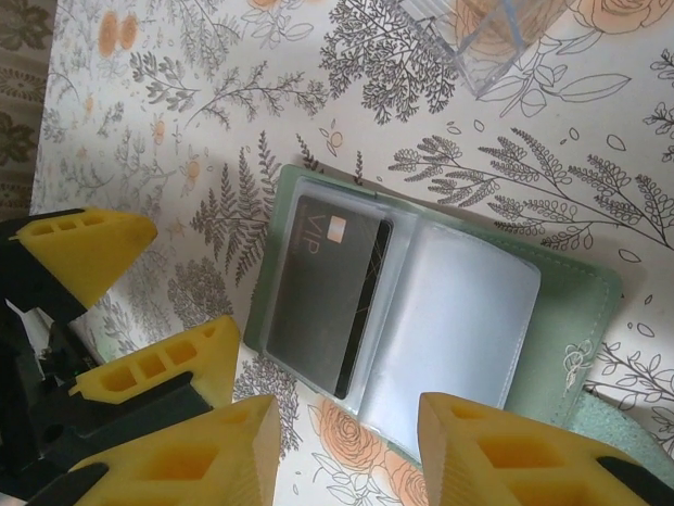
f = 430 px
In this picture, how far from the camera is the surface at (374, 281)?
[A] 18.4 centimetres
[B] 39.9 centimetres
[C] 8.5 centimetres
[A]
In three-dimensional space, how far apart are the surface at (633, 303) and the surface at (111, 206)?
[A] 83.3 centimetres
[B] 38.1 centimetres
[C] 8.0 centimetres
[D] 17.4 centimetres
[B]
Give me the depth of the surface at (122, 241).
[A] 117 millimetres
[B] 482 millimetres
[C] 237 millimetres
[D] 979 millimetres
[C]
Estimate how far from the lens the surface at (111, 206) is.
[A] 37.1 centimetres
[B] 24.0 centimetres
[A]
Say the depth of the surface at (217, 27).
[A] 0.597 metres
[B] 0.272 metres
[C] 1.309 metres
[B]
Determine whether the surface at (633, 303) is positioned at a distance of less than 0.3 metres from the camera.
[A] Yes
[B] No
[A]
